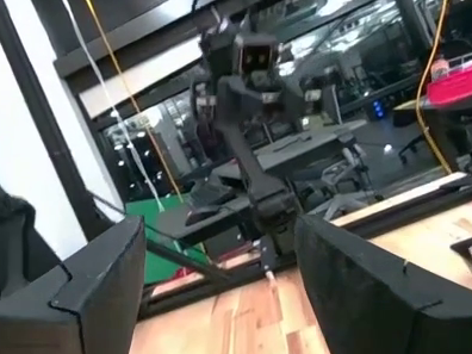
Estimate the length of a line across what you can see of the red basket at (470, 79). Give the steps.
Actual span ≈ 19.0 cm
Opposite edges: (454, 68), (464, 97)
Apparent span = √((464 - 454)² + (97 - 68)²) = 31 px
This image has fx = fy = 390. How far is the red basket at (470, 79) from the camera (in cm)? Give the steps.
Distance = focal length · actual span / apparent span = 390 · 19.0 / 31 = 239.0 cm
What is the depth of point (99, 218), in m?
0.790
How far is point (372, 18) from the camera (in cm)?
375.7
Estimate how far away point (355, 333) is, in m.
0.076
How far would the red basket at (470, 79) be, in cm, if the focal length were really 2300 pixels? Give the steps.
Distance = focal length · actual span / apparent span = 2300 · 19.0 / 31 = 1409.7 cm
